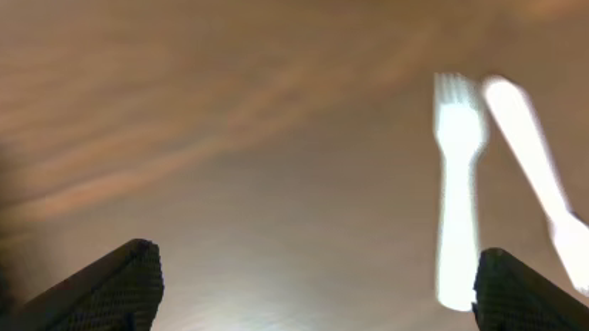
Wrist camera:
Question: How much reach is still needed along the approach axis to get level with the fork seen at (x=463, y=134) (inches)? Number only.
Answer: 8.6

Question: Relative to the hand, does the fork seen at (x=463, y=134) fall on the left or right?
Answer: right

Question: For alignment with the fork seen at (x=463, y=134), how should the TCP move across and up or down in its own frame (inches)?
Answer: 4.1 to the right, 3.1 down

